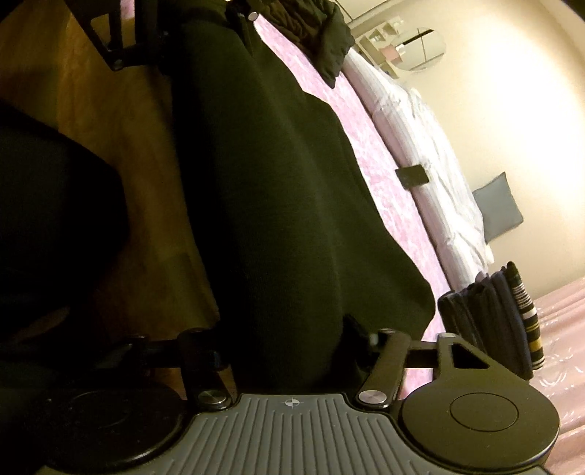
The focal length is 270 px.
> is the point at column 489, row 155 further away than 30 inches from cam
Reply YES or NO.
YES
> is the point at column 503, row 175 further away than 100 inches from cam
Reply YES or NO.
NO
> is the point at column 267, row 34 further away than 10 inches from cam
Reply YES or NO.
YES
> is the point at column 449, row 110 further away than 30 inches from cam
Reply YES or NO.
YES
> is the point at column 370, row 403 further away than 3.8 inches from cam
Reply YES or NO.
NO
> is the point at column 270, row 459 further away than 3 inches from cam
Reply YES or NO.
NO
